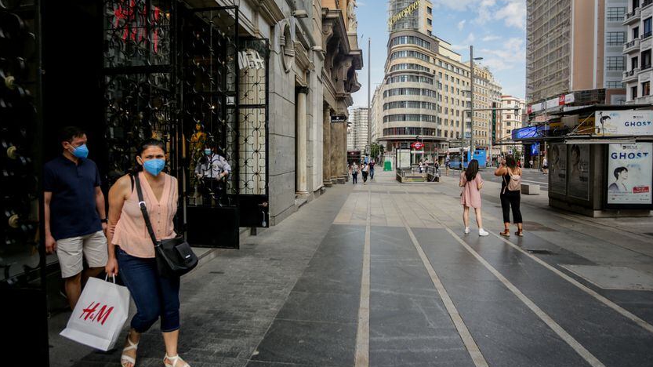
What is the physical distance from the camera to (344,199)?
17.2 m

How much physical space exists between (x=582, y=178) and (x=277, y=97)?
9785 mm

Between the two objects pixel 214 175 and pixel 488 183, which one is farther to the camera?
pixel 488 183

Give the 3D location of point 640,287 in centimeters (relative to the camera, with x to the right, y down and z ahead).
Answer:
(433, 143, 548)

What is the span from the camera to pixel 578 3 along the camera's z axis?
61519 mm

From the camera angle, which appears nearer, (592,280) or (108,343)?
(108,343)

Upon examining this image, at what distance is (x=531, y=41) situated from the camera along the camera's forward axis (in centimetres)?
7885

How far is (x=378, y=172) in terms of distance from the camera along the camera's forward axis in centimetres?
5331

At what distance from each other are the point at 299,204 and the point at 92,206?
1017 centimetres

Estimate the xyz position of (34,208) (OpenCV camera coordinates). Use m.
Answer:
(-3.55, 0.30, 4.86)

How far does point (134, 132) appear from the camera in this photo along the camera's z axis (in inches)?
207

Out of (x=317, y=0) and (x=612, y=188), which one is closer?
(x=612, y=188)

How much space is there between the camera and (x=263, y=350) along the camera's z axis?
3.68m

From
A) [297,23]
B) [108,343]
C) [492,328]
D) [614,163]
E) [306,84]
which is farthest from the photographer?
[306,84]

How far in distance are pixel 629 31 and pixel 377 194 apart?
159ft

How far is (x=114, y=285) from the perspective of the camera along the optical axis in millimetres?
2985

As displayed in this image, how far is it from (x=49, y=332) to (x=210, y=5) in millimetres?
6451

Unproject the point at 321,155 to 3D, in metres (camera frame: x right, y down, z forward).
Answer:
(-0.24, -1.44, 20.23)

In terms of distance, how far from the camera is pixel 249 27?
31.4ft

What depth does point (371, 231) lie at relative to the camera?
9.65 m

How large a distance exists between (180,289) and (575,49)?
2898 inches

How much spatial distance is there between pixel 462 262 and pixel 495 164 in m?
76.3

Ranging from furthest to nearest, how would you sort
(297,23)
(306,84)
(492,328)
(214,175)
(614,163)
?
(306,84) > (297,23) > (614,163) > (214,175) > (492,328)
